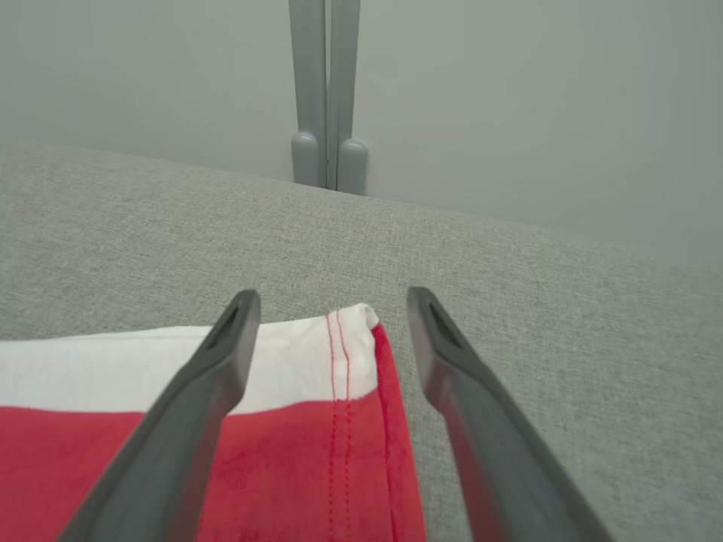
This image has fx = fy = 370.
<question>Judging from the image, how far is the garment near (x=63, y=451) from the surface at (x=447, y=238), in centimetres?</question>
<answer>It comes to 19.2 centimetres.</answer>
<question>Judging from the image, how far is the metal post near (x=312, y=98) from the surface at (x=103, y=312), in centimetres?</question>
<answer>It comes to 39.4 centimetres.</answer>
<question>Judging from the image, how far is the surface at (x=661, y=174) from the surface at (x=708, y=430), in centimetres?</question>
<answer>It comes to 39.1 centimetres.</answer>
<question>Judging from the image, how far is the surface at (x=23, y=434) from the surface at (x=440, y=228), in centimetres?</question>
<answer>It comes to 20.6 centimetres.</answer>
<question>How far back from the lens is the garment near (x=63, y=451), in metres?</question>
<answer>About 0.103 metres from the camera.</answer>
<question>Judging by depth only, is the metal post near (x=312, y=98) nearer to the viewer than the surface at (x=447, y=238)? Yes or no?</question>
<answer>No.</answer>
